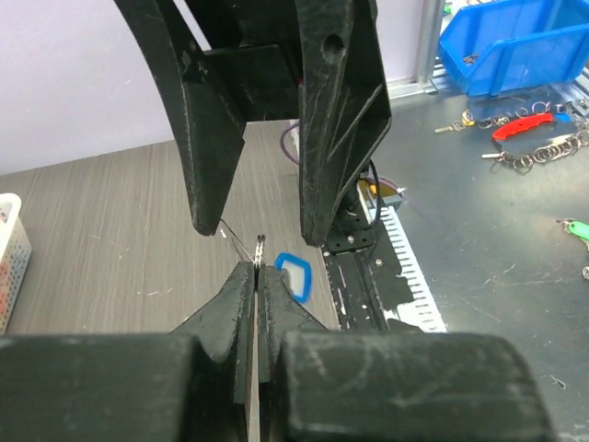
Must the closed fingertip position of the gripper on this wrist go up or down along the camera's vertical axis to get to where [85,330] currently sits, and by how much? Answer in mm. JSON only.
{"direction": "down", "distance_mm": 145}

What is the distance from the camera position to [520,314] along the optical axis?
521 millimetres

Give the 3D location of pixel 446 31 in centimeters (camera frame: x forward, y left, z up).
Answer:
(83.6, -30.8, 38.5)

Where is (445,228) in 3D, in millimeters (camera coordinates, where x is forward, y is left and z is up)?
(618, -226, -12)

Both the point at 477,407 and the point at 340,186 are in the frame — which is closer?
the point at 477,407

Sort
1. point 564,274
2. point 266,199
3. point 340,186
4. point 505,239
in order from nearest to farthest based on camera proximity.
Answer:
point 340,186 → point 564,274 → point 505,239 → point 266,199

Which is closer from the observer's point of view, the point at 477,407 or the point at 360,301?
the point at 477,407

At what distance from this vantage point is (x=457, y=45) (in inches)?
33.77

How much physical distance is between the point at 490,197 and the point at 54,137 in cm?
85.6

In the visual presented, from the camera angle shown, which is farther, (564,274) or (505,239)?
(505,239)

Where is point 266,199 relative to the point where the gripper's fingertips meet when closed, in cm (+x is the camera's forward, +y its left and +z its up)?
(55.3, 3.5, 5.7)

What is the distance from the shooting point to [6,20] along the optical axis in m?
0.646

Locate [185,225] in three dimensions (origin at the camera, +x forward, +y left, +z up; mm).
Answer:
(680, 191, -7)

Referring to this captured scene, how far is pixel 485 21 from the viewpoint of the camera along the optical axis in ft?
2.722

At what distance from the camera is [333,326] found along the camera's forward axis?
1.763 ft

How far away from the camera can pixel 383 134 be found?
202mm

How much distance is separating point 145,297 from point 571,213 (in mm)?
646

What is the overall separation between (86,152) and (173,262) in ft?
1.386

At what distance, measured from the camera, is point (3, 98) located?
74.0cm

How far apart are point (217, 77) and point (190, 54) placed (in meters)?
0.023

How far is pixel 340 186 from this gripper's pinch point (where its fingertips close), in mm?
61

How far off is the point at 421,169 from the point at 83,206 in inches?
24.93

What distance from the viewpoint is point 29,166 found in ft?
2.819

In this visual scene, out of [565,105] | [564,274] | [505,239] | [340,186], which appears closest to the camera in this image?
[340,186]

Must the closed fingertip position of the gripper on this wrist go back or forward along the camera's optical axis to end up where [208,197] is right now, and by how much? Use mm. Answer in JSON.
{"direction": "forward", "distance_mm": 49}

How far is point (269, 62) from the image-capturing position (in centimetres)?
19.1

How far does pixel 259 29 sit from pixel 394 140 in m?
0.617
